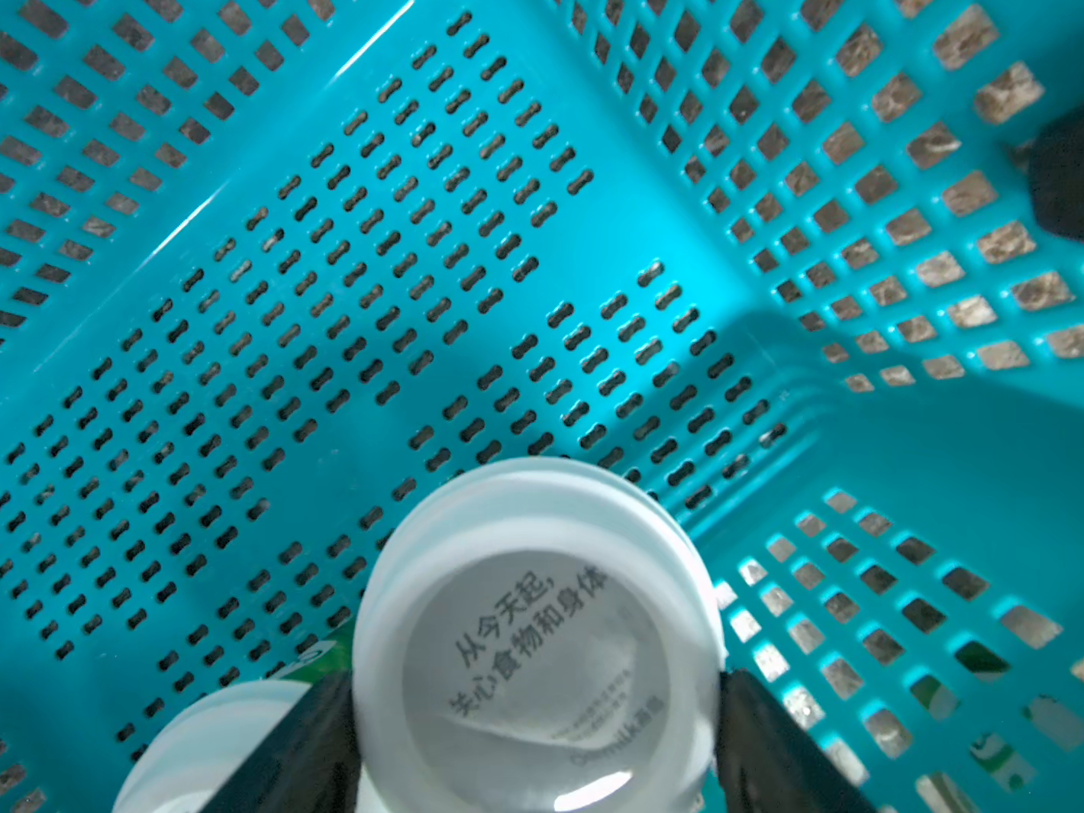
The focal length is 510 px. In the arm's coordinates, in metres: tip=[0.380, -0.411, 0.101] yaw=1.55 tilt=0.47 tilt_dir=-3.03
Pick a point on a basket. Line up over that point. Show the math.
Basket: pixel (269, 240)
Where the gripper would land: (539, 694)
Offset right in the picture ≈ -0.096 m
Offset up in the picture ≈ 0.103 m
Picture right, in the arm's axes = (cos(yaw), sin(yaw)) = (cos(1.55), sin(1.55)) = (0.021, 1.000)
Picture up, in the arm's axes = (-sin(yaw), cos(yaw)) = (-1.000, 0.021)
Move = offset right × picture right + offset up × picture up = -0.096 × (0.021, 1.000) + 0.103 × (-1.000, 0.021) = (-0.105, -0.094) m
New position = tip + move = (0.380, -0.411) + (-0.105, -0.094) = (0.275, -0.505) m
Distance to move = √((-0.105)² + (-0.094)²) = 0.141 m
Already lined up (within 0.02 m)? 0.141 ≥ 0.02, so no
